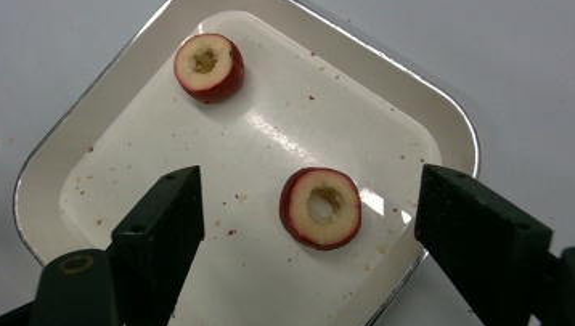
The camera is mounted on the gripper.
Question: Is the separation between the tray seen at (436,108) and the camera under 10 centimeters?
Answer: no

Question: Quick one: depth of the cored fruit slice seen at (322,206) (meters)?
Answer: 0.13 meters

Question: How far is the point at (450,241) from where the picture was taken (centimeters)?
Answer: 8 centimeters

